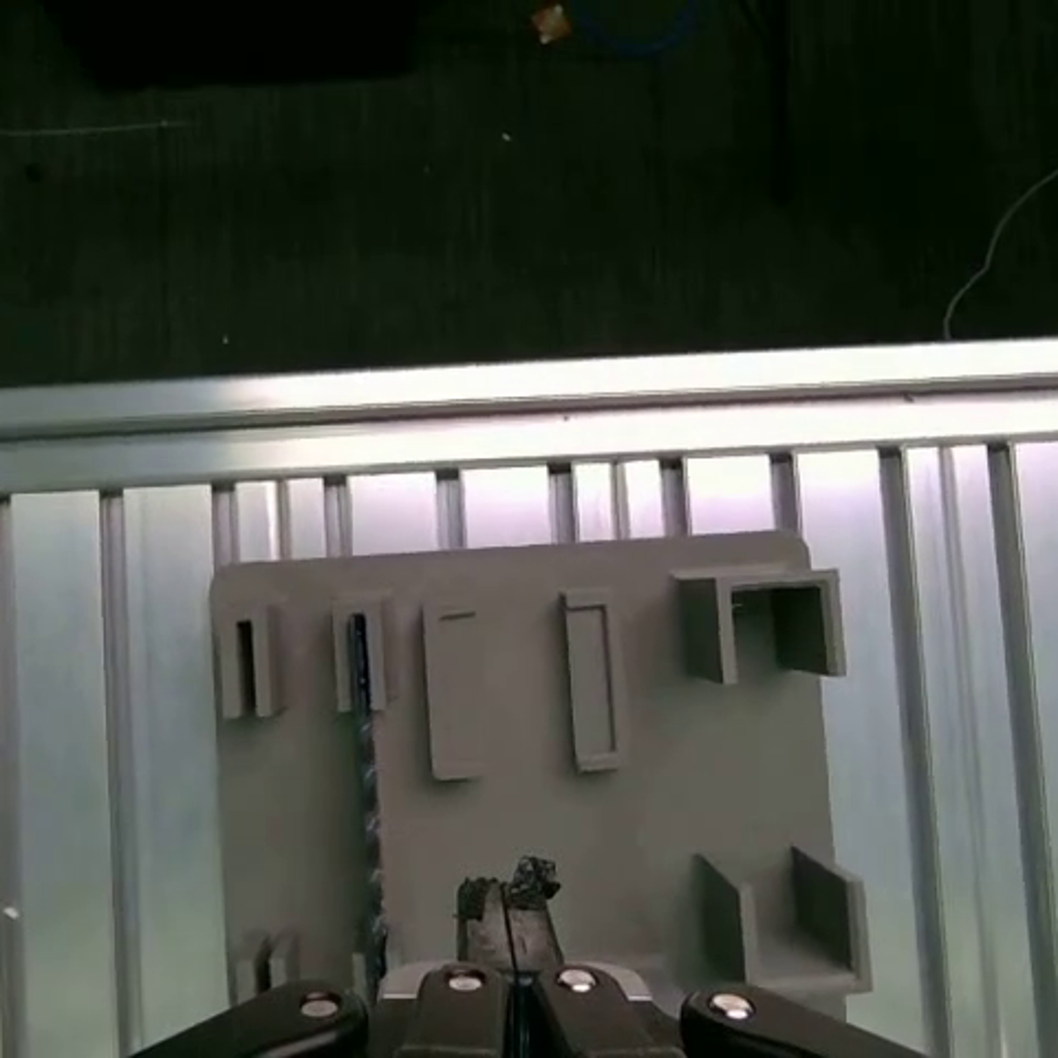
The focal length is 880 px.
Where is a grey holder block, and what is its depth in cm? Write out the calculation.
Location: (781, 915)
Edge pixels: (701, 927), (864, 917)
Apparent span = sqrt((864 - 701)^2 + (927 - 917)^2) = 163 px
Real span: about 5.1 cm
Distance from the camera = focal length * real span / apparent span = 880 * 5.1 / 163 = 27.5 cm
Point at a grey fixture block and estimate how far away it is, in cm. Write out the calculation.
Location: (556, 715)
Edge pixels: (220, 805), (825, 768)
Apparent span = sqrt((825 - 220)^2 + (805 - 768)^2) = 606 px
Real span: about 20.7 cm
Distance from the camera = focal length * real span / apparent span = 880 * 20.7 / 606 = 30.1 cm
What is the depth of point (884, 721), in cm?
30.5
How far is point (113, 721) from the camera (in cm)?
30.1
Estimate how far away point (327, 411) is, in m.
0.308
